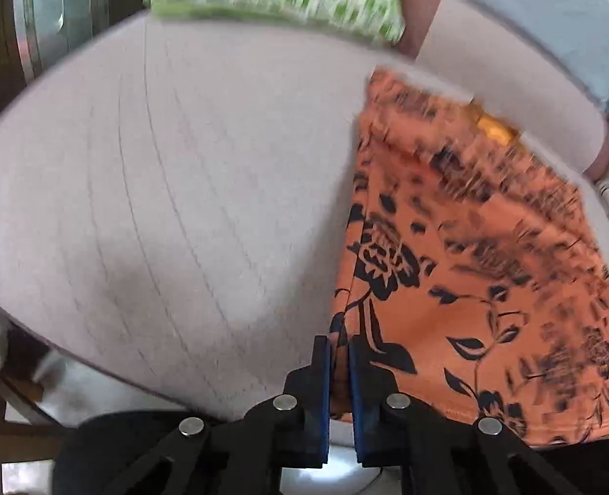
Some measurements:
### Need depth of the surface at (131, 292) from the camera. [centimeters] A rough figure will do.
17 cm

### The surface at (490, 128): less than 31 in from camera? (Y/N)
Y

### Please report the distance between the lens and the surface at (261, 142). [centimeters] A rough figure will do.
27 cm

